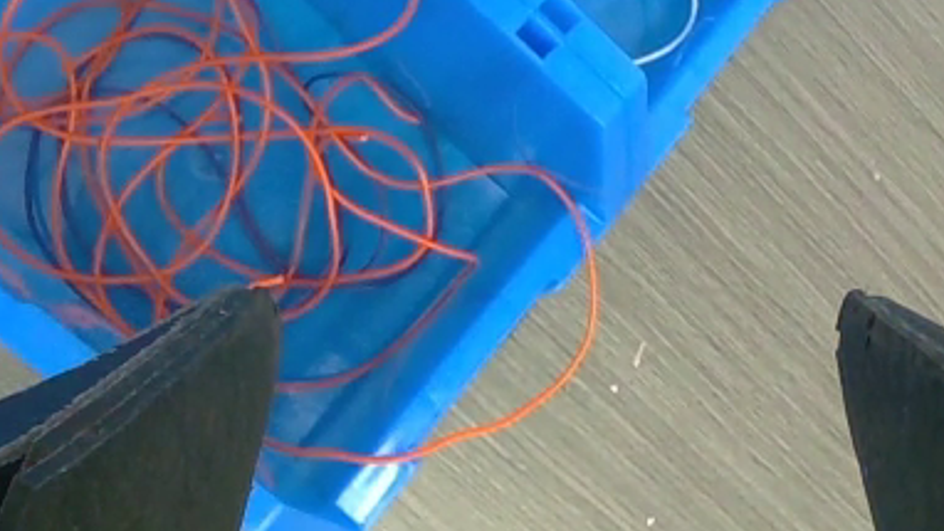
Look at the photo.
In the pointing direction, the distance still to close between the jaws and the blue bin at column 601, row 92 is 4.7 inches.
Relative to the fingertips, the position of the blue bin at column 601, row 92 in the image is higher.
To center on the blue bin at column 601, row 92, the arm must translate right.
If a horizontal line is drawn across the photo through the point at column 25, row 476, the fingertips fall above it.
